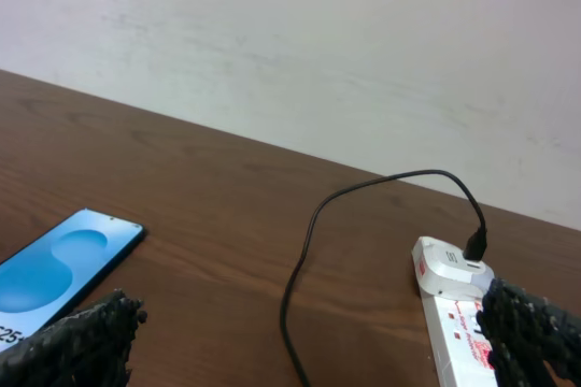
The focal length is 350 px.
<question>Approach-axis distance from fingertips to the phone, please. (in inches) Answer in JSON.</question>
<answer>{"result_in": 5.6}</answer>
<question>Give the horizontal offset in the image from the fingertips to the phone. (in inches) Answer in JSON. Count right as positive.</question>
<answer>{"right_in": -8.2}</answer>
